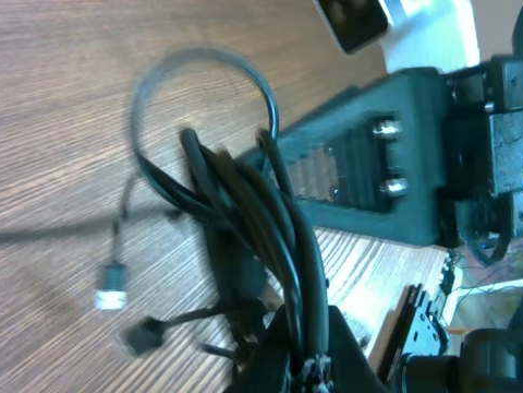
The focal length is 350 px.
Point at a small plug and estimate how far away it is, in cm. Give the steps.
Position in the image: (111, 296)
Edge pixels: (111, 263), (111, 309)
Apparent size = 309 - 263 = 46 px
True size: about 3.2 cm
Distance = focal length * true size / apparent size = 350 * 3.2 / 46 = 24.3 cm
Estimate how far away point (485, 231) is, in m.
0.131
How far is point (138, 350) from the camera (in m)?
0.248
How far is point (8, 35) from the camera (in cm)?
25.1
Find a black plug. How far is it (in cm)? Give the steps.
Position in the image: (143, 337)
Edge pixels: (140, 323), (156, 348)
Apparent size = sqrt((156 - 140)^2 + (348 - 323)^2) = 30 px
True size: about 2.2 cm
Distance = focal length * true size / apparent size = 350 * 2.2 / 30 = 25.7 cm
